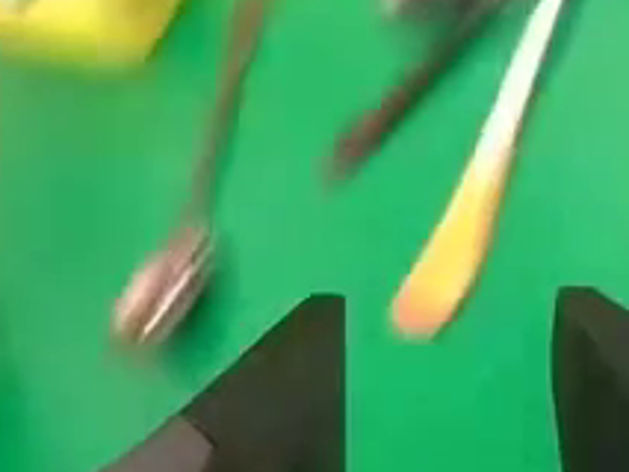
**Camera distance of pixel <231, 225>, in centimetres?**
38

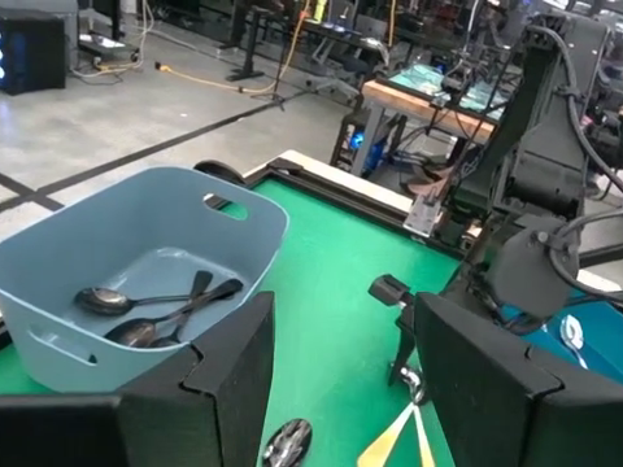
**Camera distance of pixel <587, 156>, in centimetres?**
37

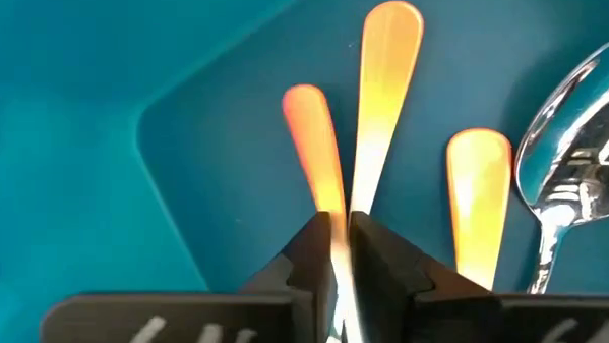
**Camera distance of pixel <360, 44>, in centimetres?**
11

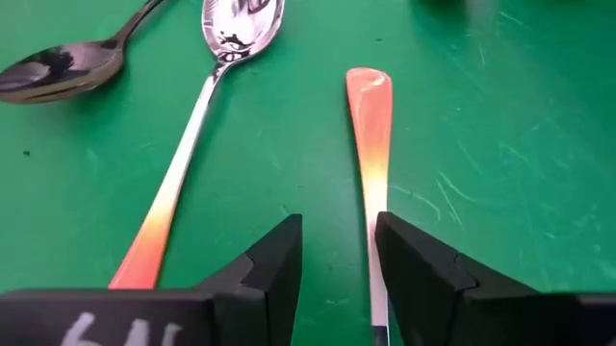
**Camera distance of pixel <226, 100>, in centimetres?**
14

